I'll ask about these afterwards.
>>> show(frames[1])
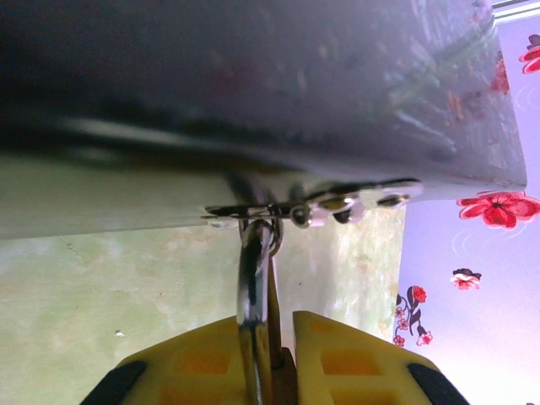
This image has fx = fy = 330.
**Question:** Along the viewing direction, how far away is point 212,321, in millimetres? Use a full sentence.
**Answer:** Point 212,321 sits 202 millimeters from the camera.

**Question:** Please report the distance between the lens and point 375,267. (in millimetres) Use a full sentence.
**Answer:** Point 375,267 is at a depth of 456 millimeters.

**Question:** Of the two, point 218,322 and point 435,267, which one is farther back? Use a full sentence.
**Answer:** Of point 218,322 and point 435,267, the camera is farther from point 435,267.

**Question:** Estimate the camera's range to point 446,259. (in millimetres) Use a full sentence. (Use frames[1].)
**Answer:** Point 446,259 lies at roughly 592 millimeters from the camera.

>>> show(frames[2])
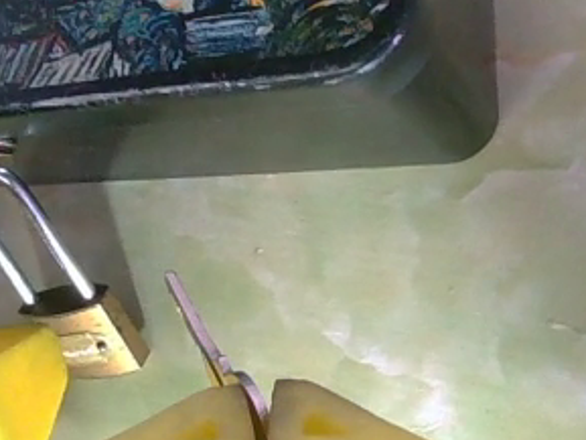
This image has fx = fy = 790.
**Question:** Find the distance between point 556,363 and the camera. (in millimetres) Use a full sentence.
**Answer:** In camera coordinates, point 556,363 has a depth of 189 millimeters.

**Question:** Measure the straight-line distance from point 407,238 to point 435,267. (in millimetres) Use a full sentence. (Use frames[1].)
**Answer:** Going straight from point 407,238 to point 435,267 covers 72 millimeters.

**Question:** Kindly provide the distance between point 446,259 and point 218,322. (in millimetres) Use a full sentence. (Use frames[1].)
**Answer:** The estimated distance from point 218,322 to point 446,259 is 612 millimeters.

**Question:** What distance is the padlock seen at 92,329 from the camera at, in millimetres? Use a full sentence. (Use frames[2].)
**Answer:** In camera coordinates, the padlock seen at 92,329 has a depth of 219 millimeters.

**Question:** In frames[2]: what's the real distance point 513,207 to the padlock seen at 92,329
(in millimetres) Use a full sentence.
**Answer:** The 3D distance between point 513,207 and the padlock seen at 92,329 comes to 116 millimeters.

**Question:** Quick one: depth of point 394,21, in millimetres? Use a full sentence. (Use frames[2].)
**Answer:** Measured from the camera, point 394,21 is 123 millimeters away.

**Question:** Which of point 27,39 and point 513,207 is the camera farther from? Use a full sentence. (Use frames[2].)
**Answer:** Comparing point 513,207 and point 27,39, the more distant object is point 513,207.

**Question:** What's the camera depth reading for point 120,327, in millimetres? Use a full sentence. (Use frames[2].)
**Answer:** The range from the camera to point 120,327 is 221 millimeters.

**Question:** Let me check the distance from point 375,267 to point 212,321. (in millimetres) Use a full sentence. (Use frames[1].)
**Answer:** The segment joining point 375,267 and point 212,321 has a length of 312 millimeters.

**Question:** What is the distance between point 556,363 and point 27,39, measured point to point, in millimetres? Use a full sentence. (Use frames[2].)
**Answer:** The real-world distance between point 556,363 and point 27,39 is approximately 138 millimeters.

